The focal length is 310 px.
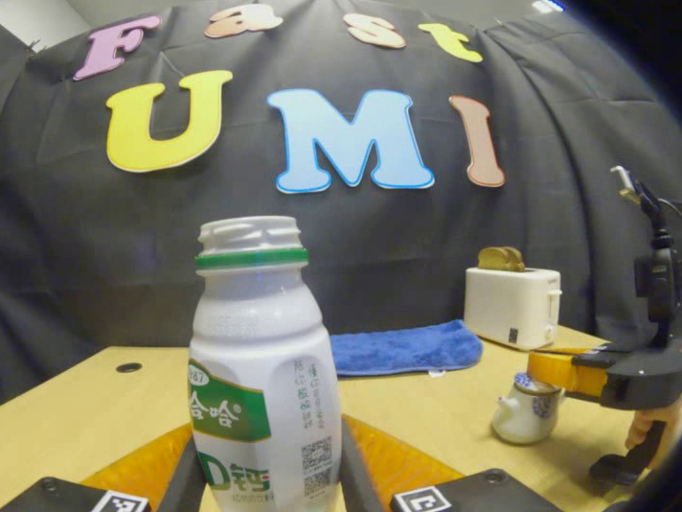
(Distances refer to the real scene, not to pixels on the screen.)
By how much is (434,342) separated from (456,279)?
0.247m

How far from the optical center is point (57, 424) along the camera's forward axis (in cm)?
22.5

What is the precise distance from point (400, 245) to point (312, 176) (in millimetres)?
268

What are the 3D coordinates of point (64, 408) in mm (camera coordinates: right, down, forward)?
(-418, 269, 272)

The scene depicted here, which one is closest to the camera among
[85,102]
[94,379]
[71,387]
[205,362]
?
[205,362]

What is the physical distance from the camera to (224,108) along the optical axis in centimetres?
64.6

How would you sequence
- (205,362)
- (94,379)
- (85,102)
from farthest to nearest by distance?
(85,102)
(94,379)
(205,362)

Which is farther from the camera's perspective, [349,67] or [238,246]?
[349,67]

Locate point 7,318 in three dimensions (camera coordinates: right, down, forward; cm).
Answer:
(-88.3, 16.7, 43.4)

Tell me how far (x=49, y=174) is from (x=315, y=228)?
75.8cm

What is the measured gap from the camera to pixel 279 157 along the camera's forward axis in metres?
0.666

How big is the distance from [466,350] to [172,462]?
0.549 metres

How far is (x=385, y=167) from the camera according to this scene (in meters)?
0.709

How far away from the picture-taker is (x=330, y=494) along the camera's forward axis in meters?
0.093

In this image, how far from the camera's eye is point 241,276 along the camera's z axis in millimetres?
88

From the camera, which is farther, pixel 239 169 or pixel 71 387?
pixel 239 169

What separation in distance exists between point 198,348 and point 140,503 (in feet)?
0.202

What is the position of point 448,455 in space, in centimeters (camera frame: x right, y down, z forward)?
(13.7, 23.5, 25.5)

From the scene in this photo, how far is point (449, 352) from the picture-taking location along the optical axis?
521 mm

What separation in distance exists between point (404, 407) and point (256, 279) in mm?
391

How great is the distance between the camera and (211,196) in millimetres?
632

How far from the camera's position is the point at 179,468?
74 mm

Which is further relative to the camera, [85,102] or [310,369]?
[85,102]
